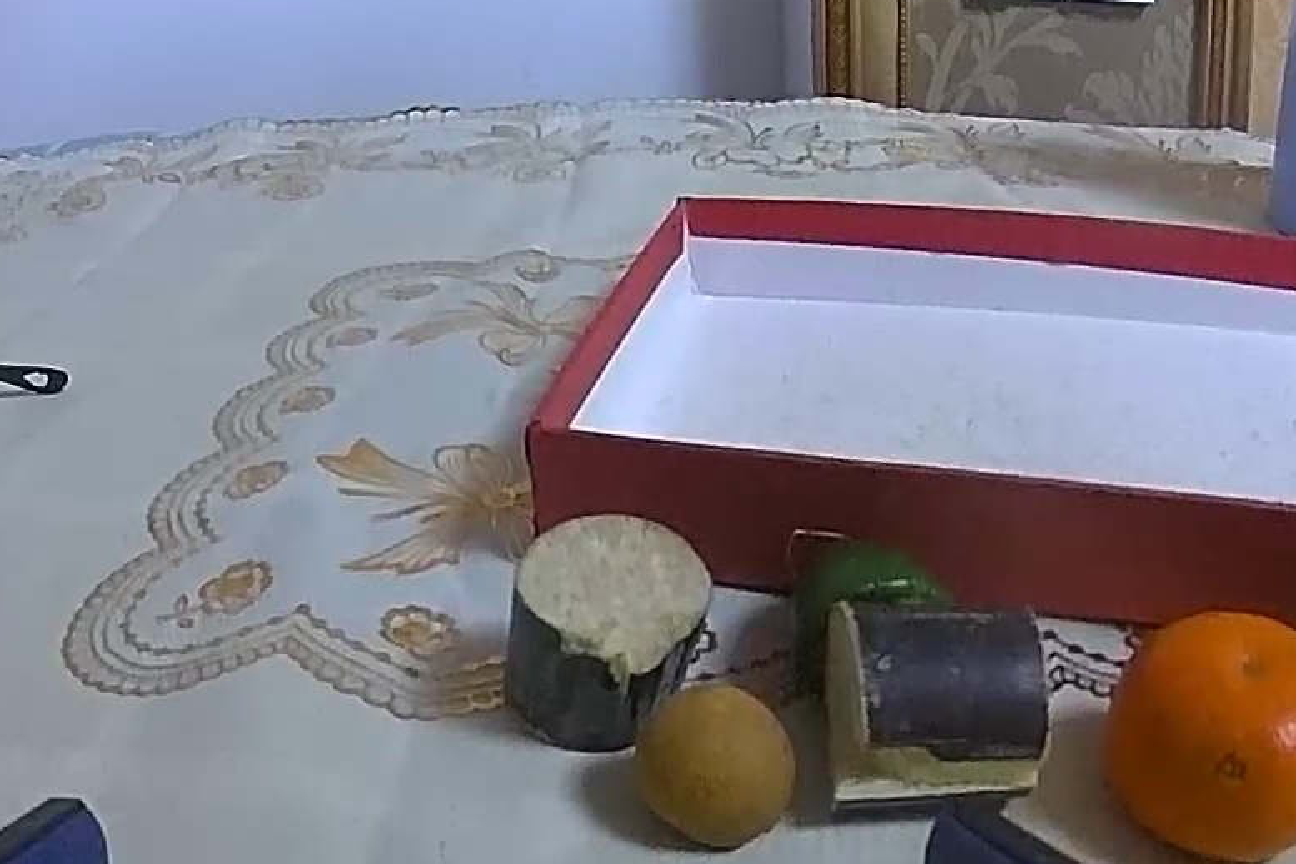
The photo shows the small yellow-brown fruit at (715, 759), relative to the shallow red box at (1095, 422), on the left.
For the small yellow-brown fruit at (715, 759) versus the shallow red box at (1095, 422) in the camera frame, the vertical direction is down.
Pushing the small yellow-brown fruit at (715, 759) to the shallow red box at (1095, 422) moves it, in depth from the camera, farther
